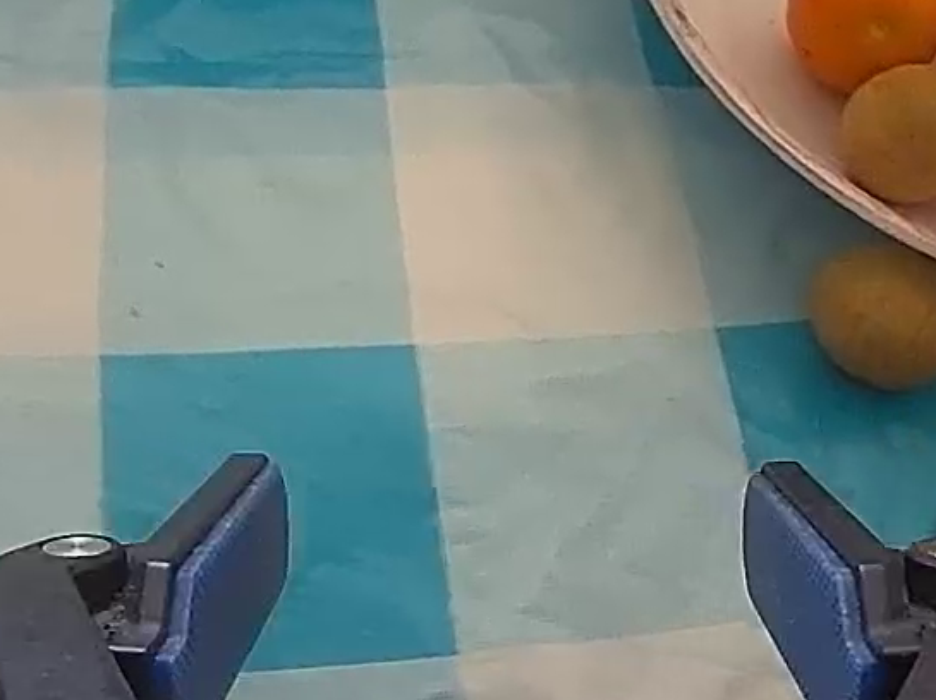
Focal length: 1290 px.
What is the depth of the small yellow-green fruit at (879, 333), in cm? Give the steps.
Actual size ≈ 2.5 cm
Edge pixels: (857, 379), (918, 256)
Size in pixels = √((918 − 857)² + (379 − 256)²) = 137 px
Distance from the camera = focal length × actual size ÷ size in pixels = 1290 × 2.5 ÷ 137 = 23.5 cm
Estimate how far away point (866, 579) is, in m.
0.102
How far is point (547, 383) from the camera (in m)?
0.228
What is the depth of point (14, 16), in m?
0.248
